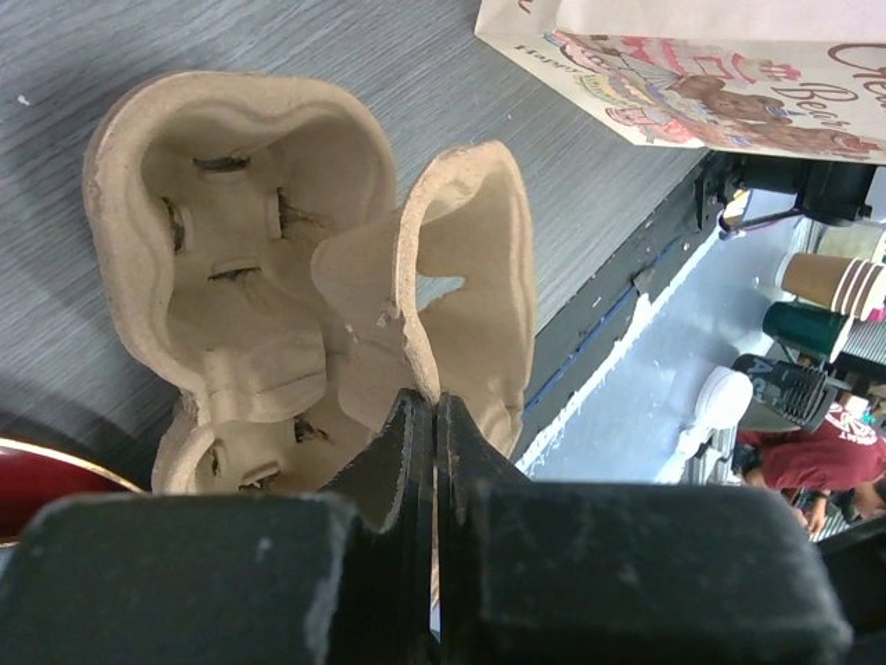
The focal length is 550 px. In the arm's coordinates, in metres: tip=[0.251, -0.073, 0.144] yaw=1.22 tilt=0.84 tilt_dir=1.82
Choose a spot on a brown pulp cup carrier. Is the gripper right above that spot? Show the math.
Brown pulp cup carrier: pixel (263, 262)
Spot straight below the gripper: (369, 365)
Gap right in the image ~ 0.010 m (measured in the arm's xy plane; from this camera angle, the point appears left of the landing spot)
Gap up in the image ~ 0.011 m
Image right, in the arm's axes = (cos(yaw), sin(yaw)) = (cos(1.22), sin(1.22)) = (0.344, 0.939)
Image up, in the arm's axes = (-sin(yaw), cos(yaw)) = (-0.939, 0.344)
Move = gap right * image right + gap up * image up = 0.010 * (0.344, 0.939) + 0.011 * (-0.939, 0.344) = (-0.007, 0.013) m
New position = tip + move = (0.251, -0.073) + (-0.007, 0.013) = (0.244, -0.060) m
Length of the move = sqrt((-0.007)**2 + 0.013**2) = 0.015 m
Lined up (within 0.02 m)? 0.015 < 0.02, so yes
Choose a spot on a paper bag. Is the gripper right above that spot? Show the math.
Paper bag: pixel (757, 76)
Spot straight below the gripper: (369, 365)
Gap right in the image ~ 0.182 m
Gap up in the image ~ 0.084 m
Image right, in the arm's axes = (cos(yaw), sin(yaw)) = (cos(1.22), sin(1.22)) = (0.344, 0.939)
Image up, in the arm's axes = (-sin(yaw), cos(yaw)) = (-0.939, 0.344)
Move = gap right * image right + gap up * image up = 0.182 * (0.344, 0.939) + 0.084 * (-0.939, 0.344) = (-0.016, 0.200) m
New position = tip + move = (0.251, -0.073) + (-0.016, 0.200) = (0.235, 0.127) m
Length of the move = sqrt((-0.016)**2 + 0.200**2) = 0.201 m
Lined up (within 0.02 m)? 0.201 >= 0.02, so no
